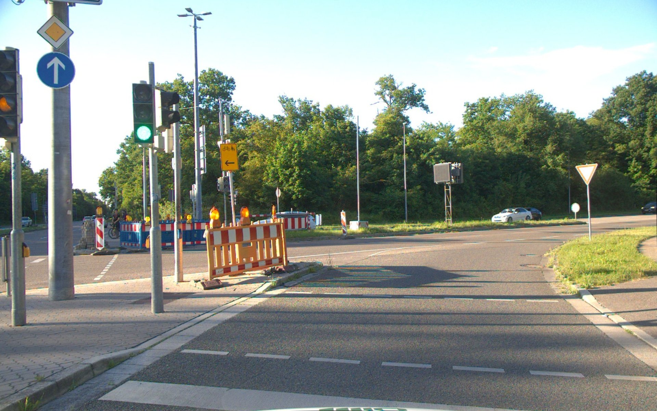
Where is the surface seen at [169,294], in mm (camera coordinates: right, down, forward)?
(-2917, 1560, 9798)

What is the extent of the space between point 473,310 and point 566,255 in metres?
8.18

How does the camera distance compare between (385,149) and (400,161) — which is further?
(385,149)

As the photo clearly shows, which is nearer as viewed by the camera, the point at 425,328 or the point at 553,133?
the point at 425,328

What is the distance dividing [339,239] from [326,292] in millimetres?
16268

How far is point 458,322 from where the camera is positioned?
7.51 meters

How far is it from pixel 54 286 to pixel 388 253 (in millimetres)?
9622

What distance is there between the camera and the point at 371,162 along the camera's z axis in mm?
69761

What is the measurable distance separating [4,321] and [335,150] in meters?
59.0

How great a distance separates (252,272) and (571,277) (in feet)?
21.7

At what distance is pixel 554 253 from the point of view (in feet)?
56.2

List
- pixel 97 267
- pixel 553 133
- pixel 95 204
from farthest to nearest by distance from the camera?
pixel 553 133 → pixel 95 204 → pixel 97 267

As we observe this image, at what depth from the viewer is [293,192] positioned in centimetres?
5511

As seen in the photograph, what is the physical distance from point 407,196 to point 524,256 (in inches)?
1712

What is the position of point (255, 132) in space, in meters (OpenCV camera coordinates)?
(-8.71, -7.33, 61.14)

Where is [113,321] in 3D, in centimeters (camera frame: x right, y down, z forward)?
(-293, 152, 736)

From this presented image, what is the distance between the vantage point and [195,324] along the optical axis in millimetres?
7122

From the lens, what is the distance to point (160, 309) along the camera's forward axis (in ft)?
26.1

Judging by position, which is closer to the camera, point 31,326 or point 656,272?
point 31,326

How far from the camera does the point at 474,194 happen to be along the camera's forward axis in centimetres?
6846

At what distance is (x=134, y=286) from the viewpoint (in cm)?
1080

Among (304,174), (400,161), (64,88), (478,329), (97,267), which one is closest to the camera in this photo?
(478,329)

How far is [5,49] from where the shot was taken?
7039 millimetres
